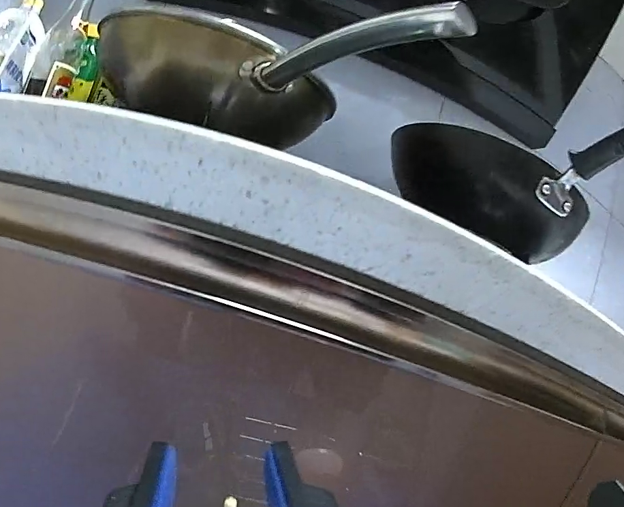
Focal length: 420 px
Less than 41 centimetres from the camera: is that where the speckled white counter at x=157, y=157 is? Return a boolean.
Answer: true
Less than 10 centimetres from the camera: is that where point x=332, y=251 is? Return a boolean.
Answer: false
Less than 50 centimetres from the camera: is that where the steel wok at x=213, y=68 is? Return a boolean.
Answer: true
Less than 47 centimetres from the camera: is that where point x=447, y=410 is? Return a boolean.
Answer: true
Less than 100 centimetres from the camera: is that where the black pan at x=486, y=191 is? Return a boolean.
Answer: true
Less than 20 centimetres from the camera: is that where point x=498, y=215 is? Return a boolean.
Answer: false
